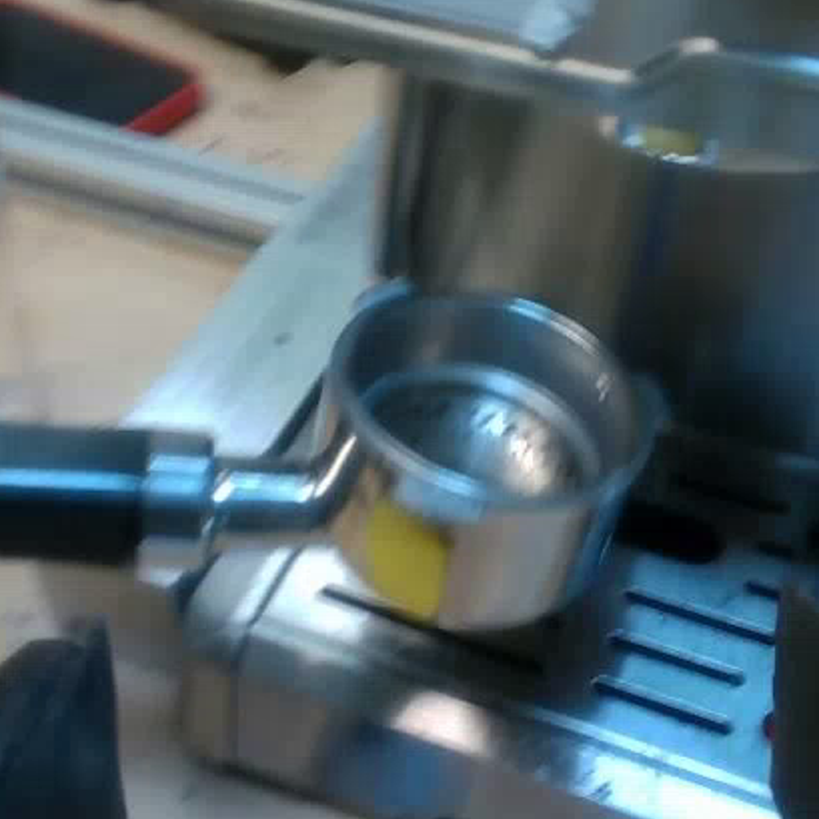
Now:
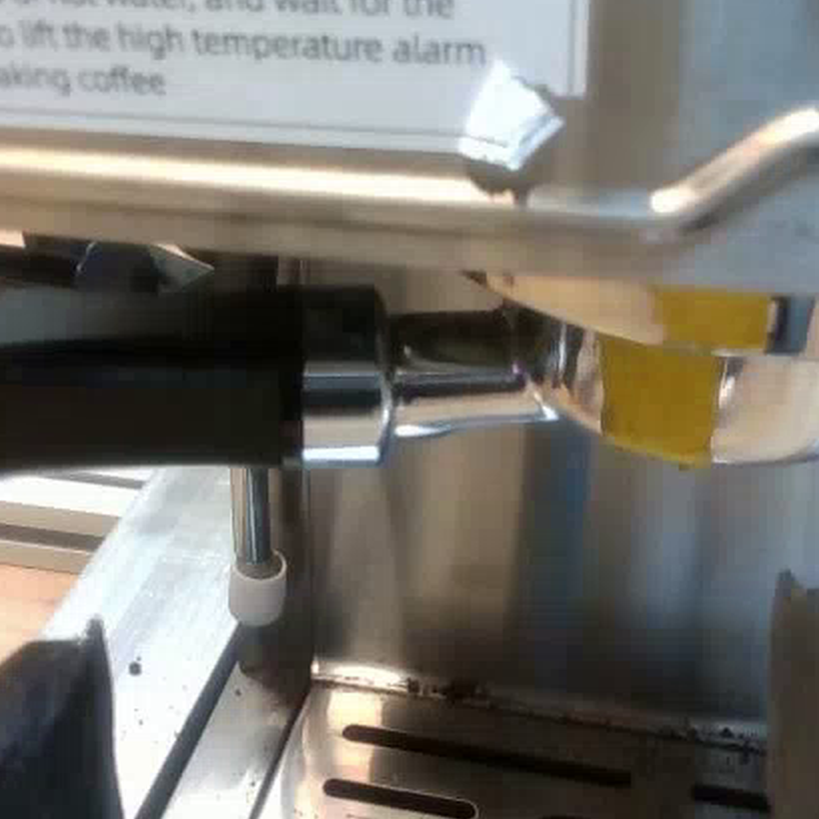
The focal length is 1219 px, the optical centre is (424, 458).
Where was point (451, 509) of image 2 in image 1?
[525, 250]
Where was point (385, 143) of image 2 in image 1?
[487, 25]
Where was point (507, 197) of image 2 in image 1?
[546, 63]
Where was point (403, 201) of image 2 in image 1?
[493, 57]
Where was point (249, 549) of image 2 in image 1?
[375, 260]
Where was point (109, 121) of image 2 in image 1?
out of view
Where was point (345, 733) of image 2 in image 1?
hidden
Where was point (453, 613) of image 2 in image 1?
hidden
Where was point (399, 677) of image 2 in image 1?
hidden
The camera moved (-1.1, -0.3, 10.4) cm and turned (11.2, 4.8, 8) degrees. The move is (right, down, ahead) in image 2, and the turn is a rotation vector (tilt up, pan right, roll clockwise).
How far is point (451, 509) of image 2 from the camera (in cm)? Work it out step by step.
In image 1: (525, 250)
Lens distortion: small
With the camera's turn undone = (525, 250) rotated by (-11.2, -4.8, -8) degrees = (409, 485)
Disparity in x = 409 - 451 = -42 px
Pixels from centre = 409 - 424 = -15 px
Depth = (focal length * move right - pixels from centre * move ahead) / disparity = (1219 * (-1.1) - (-15) * 10.4) / (-42) = (-1340.9 - (-156)) / (-42) = -1184.9 / (-42) = 28.2 cm
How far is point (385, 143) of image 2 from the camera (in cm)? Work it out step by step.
In image 1: (487, 25)
Lens distortion: small
With the camera's turn undone = (487, 25) rotated by (-11.2, -4.8, -8) degrees = (342, 281)
Disparity in y = 281 - 143 = 138 px
Pixels from centre = 281 - 458 = -177 px
Depth = (focal length * move down - pixels from centre * move ahead) / disparity = (1219 * (-0.3) - (-177) * 10.4) / 138 = (-365.7 - (-1840.8)) / 138 = 1475.1 / 138 = 10.7 cm
